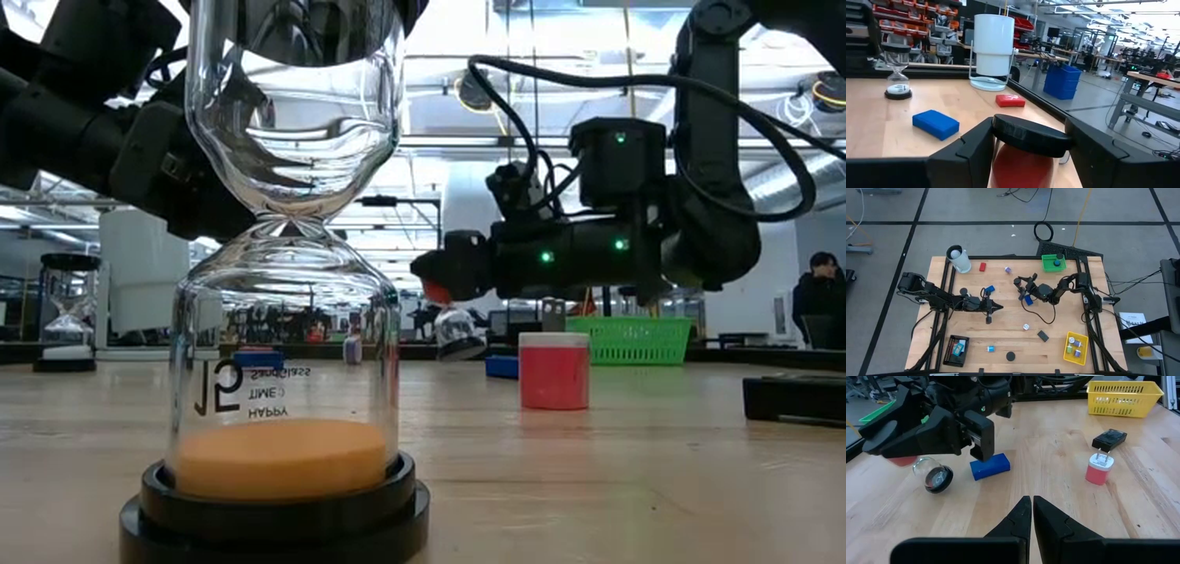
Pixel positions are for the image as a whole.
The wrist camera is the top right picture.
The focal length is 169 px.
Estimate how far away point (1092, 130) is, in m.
0.083
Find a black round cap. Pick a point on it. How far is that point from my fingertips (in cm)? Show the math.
Where the fingertips would meet: pixel (1030, 123), depth: about 10.9 cm
Black round cap: pixel (1028, 137), depth: about 7.9 cm
Ahead = object depth - fingertip depth = 7.9 - 10.9 = -3.0 cm
Right of the fingertips: about -0.4 cm
Down from the fingertips: about 0.1 cm
Straight-line distance = sqrt(ahead^2 + right^2 + down^2) = sqrt((-3.0)^2 + (-0.4)^2 + 0.1^2) = 3.0 cm
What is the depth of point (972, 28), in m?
1.937
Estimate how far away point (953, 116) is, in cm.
30.1
